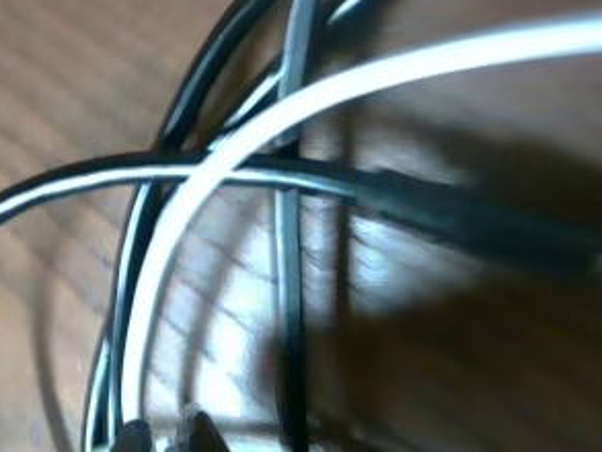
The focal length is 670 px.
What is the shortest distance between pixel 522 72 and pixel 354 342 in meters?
0.041

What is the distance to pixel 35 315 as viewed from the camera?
0.409 feet

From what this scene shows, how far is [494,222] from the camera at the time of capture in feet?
0.287

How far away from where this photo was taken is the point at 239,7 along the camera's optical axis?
0.317 ft

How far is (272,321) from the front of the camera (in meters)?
0.104

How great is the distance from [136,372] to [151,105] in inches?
1.78

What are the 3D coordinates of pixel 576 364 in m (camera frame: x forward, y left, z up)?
(0.088, -0.032, -0.017)

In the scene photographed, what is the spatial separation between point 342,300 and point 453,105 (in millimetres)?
30

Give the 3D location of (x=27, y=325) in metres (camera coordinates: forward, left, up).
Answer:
(0.126, 0.055, -0.020)

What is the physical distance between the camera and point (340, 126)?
0.095 metres

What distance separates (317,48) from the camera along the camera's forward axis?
0.303ft

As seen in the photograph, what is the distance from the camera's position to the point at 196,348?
0.110 m

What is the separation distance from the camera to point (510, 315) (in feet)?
0.297

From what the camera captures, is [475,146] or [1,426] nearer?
[475,146]

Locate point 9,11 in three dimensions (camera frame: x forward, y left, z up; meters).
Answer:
(0.115, 0.053, 0.040)

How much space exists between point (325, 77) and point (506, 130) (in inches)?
0.92

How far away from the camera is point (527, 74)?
0.085 metres

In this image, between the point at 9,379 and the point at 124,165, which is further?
the point at 9,379

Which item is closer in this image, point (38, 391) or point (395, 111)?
point (395, 111)

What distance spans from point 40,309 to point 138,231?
3.4 centimetres

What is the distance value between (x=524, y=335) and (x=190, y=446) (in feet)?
0.143
